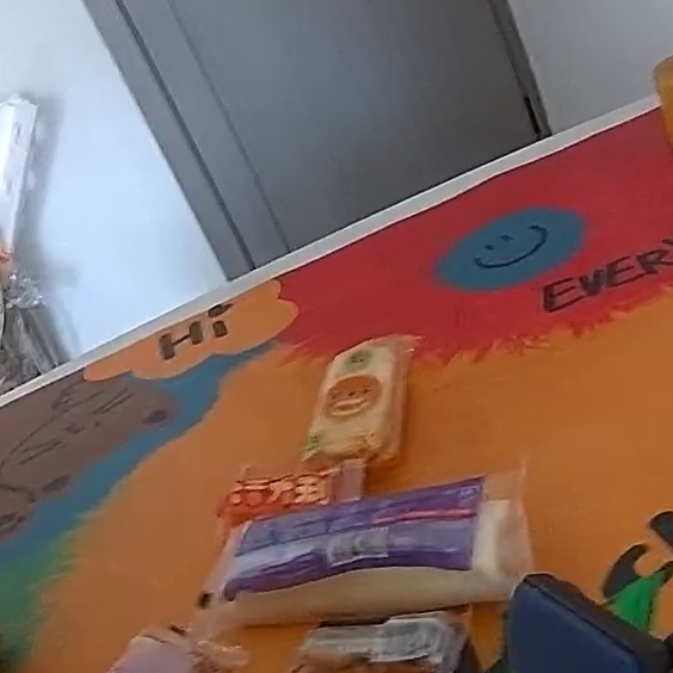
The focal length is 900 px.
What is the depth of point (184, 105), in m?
1.898
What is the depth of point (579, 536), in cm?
30.7
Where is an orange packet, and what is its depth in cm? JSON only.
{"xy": [285, 498], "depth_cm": 37.1}
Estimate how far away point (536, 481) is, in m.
0.341
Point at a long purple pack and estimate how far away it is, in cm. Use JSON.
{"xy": [365, 549], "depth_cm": 30.4}
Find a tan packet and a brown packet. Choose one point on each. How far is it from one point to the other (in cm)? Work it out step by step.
Tan packet: pixel (356, 403), depth ≈ 40.3 cm
Brown packet: pixel (380, 643), depth ≈ 28.9 cm
Difference in the image plane ≈ 7.7 cm
Depth difference = 40.3 − 28.9 = 11.4 cm
Straight-line distance = √(difference in the image plane² + depth difference²) = √(7.7² + 11.4²) = 13.8 cm
